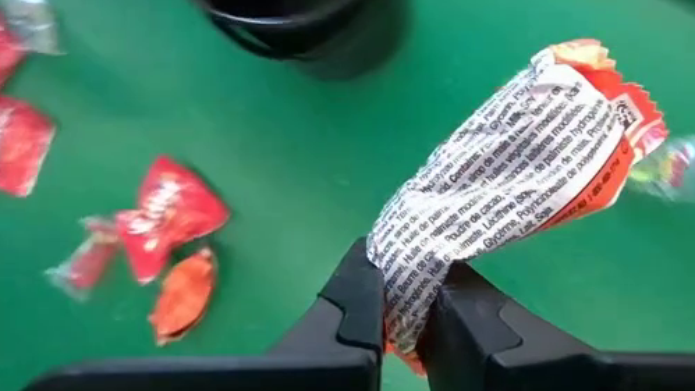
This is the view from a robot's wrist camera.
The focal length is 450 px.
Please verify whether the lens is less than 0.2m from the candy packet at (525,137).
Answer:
yes
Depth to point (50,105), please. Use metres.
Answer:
0.414m
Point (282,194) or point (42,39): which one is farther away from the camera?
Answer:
point (42,39)
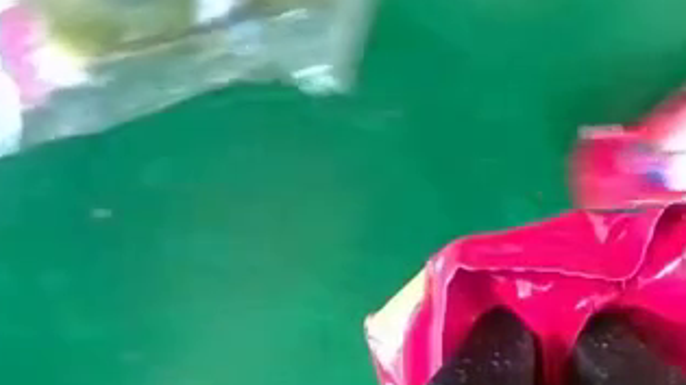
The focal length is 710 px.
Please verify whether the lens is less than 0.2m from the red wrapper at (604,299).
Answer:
yes
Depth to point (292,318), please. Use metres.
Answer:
0.150m
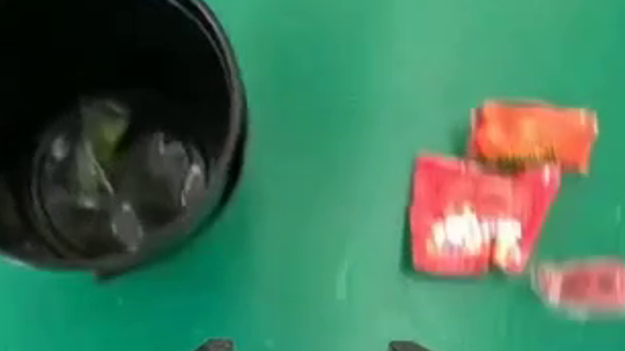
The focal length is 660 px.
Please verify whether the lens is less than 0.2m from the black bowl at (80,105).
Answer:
no
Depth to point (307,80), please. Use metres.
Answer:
0.417m
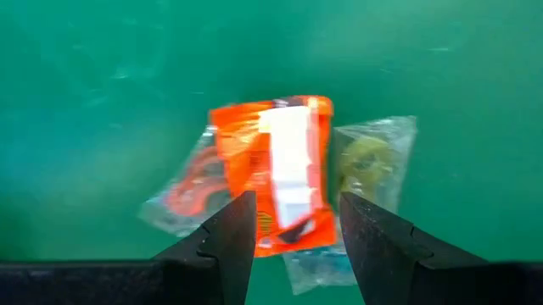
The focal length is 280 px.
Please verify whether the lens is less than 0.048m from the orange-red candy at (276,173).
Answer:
no
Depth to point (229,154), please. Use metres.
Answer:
0.119m
